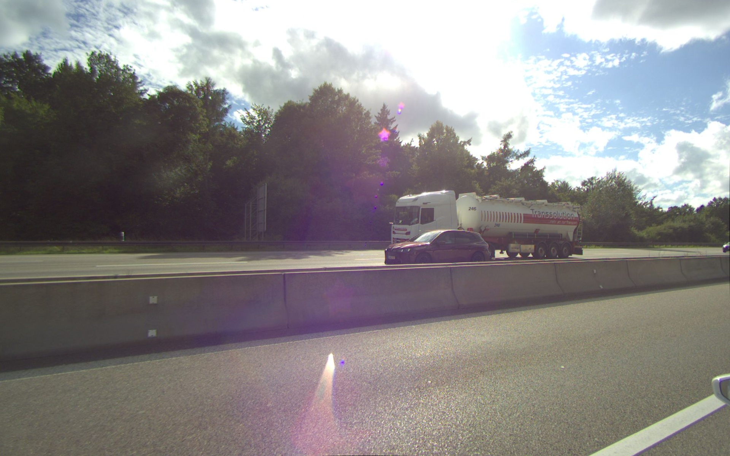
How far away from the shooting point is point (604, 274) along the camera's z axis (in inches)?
417

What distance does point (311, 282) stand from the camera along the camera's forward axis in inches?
243

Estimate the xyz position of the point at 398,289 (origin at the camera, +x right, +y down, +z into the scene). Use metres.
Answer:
(0.57, 1.05, 7.02)

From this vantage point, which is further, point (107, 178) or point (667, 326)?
point (107, 178)

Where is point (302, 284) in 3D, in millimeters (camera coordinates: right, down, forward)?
(-1065, 833, 6093)

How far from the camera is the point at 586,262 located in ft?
33.6

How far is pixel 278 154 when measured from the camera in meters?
43.9

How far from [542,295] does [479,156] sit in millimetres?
68218

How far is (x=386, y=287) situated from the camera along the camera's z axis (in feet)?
22.5

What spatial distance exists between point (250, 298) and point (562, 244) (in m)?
25.4

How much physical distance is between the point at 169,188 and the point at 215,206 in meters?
4.96

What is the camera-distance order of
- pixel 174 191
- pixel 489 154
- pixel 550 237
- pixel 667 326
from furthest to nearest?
pixel 489 154 > pixel 174 191 > pixel 550 237 > pixel 667 326

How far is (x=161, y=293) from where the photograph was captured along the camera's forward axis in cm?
507

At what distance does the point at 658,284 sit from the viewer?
11234mm

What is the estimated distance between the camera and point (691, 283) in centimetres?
1162

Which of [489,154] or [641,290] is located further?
[489,154]

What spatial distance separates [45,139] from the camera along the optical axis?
3373cm

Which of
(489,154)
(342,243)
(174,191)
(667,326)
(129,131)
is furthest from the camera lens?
(489,154)

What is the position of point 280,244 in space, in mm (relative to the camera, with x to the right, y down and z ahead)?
(-7112, 1067, 30515)

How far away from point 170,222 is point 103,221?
6.04 metres

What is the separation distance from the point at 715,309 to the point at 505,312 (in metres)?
4.65

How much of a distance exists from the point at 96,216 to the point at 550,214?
4029 cm

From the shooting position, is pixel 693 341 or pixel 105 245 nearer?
pixel 693 341
